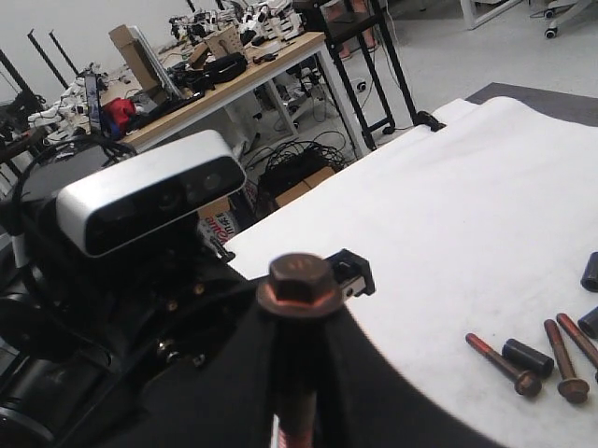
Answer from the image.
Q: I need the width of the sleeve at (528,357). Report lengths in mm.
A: 18 mm
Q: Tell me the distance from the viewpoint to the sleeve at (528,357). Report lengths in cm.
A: 35.9 cm
